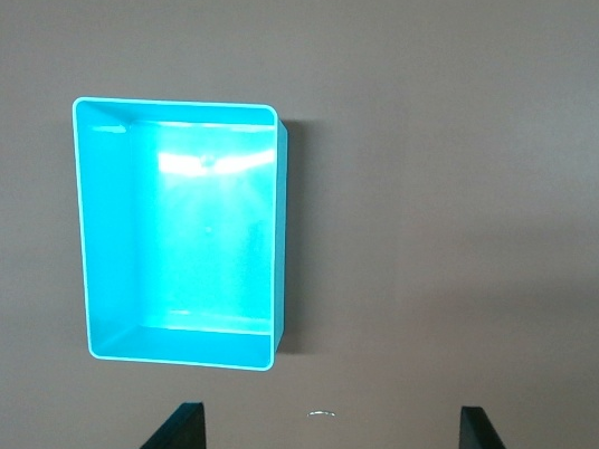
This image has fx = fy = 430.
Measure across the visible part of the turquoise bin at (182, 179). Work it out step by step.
True span ≈ 32.3 cm
Edge pixels: (175, 362), (181, 101)
Apparent span = √((181 − 175)² + (362 − 101)²) = 261 px
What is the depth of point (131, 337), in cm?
60.8
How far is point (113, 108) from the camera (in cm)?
52.1
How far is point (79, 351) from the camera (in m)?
0.660
